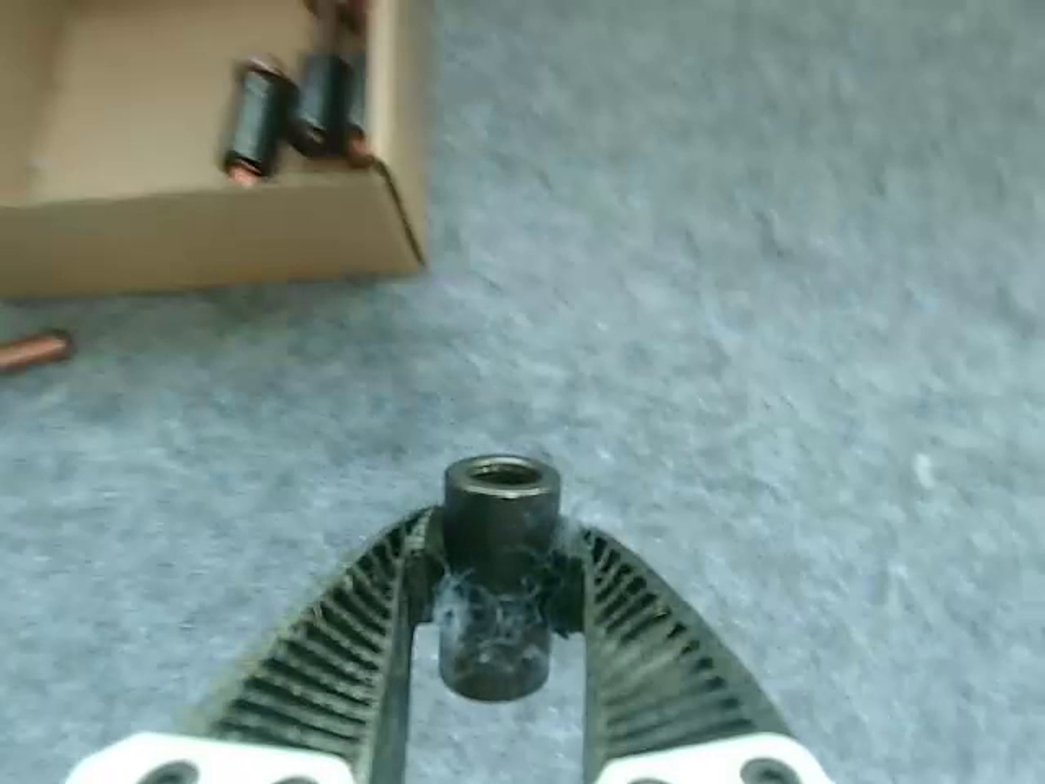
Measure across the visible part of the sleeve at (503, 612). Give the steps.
Real span ≈ 3.8 cm
Opposite edges: (495, 701), (518, 457)
Apparent span = √((518 - 495)² + (701 - 457)²) = 245 px
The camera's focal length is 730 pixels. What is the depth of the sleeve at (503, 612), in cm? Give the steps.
Depth = focal length · real span / apparent span = 730 · 3.8 / 245 = 11.3 cm
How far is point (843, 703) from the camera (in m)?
0.19
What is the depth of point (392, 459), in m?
0.23
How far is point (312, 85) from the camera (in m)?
0.26
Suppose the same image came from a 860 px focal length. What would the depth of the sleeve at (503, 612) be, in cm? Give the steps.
Depth = focal length · real span / apparent span = 860 · 3.8 / 245 = 13.3 cm
